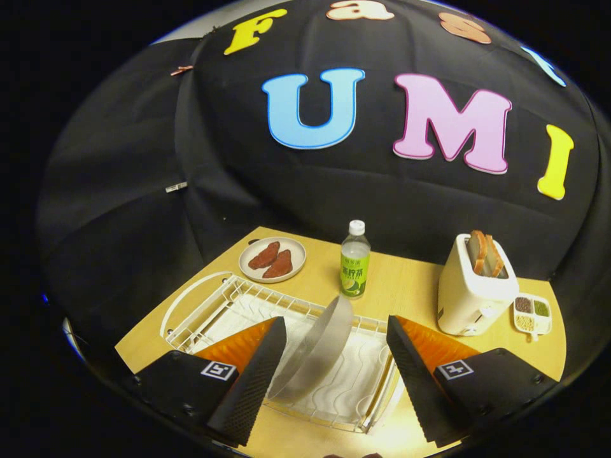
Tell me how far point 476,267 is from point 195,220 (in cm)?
101.3

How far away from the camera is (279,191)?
2.273ft

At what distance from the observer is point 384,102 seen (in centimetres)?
41.1

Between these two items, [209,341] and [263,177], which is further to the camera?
[263,177]

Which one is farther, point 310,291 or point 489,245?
point 310,291

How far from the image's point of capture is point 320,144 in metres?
0.543

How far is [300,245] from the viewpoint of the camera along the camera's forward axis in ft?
2.027

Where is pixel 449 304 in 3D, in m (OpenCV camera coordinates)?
(0.271, 0.168, 0.307)

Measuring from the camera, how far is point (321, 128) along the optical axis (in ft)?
1.691

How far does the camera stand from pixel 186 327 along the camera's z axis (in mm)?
334

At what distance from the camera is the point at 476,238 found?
29.6 centimetres

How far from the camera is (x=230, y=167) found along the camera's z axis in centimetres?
71.8

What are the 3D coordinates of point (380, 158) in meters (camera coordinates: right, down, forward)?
(0.193, -0.220, 0.500)

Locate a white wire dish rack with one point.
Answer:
[208, 306]

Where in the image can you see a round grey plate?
[316,346]

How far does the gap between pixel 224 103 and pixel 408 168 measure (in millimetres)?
669

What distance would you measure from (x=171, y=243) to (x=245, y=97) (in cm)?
74.5

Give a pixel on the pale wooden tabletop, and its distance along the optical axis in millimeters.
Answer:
(402, 283), 471 millimeters

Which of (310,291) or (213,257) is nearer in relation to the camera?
(310,291)

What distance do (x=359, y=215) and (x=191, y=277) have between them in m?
0.868
